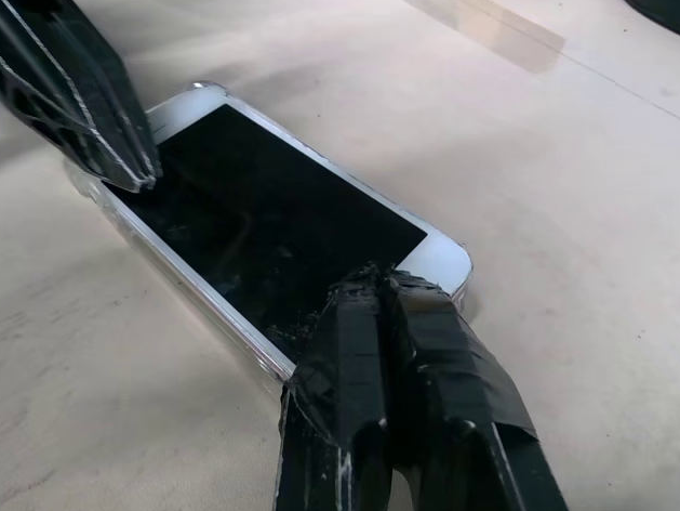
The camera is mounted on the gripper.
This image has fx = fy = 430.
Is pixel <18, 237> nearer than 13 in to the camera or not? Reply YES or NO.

YES.

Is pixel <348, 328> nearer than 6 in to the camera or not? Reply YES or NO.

YES.

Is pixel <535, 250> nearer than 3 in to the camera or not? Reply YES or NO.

NO.

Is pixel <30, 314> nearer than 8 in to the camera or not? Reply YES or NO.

YES.

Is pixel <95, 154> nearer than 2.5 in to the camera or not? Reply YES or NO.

NO.

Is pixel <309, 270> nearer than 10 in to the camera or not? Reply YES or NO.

YES.

